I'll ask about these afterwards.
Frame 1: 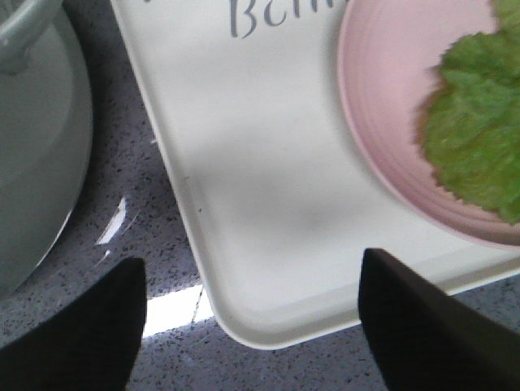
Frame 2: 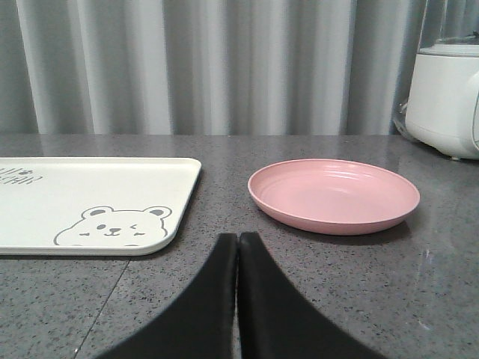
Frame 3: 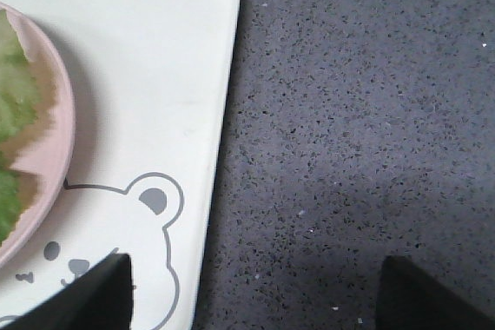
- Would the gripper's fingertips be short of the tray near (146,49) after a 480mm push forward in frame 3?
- no
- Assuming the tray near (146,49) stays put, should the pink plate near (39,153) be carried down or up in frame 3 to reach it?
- up
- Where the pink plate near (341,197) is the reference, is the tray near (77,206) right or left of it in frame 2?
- left
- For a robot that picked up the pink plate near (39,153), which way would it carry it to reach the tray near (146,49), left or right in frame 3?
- right
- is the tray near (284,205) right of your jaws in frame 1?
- yes
